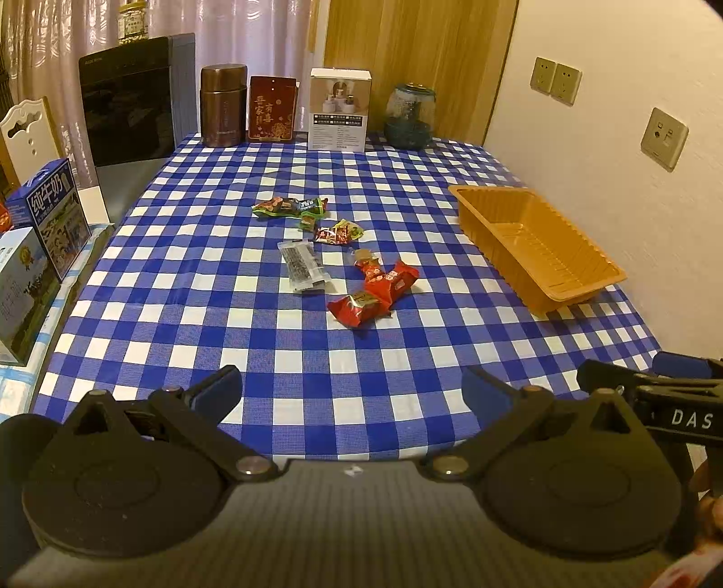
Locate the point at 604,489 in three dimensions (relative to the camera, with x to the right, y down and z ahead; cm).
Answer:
(4.8, 3.9, 4.2)

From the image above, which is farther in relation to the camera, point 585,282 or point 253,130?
point 253,130

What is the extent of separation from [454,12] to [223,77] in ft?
1.95

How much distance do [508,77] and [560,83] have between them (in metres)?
0.22

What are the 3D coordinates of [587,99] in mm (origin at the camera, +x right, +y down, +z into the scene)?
(489, -386, 489)

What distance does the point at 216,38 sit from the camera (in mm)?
1165

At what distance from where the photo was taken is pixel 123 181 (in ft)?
2.79

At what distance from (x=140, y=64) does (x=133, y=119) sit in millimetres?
170

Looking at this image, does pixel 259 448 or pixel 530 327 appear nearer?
pixel 259 448

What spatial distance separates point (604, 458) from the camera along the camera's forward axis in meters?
0.05

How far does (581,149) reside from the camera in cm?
54.1

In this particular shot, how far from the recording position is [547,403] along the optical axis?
7.9 cm

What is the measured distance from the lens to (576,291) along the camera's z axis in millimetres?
351

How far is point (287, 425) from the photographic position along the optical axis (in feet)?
0.89

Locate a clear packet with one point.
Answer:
(301, 266)

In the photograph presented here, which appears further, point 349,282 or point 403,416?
point 349,282

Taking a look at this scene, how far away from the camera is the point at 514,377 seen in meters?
0.33

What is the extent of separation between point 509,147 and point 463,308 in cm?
63.0
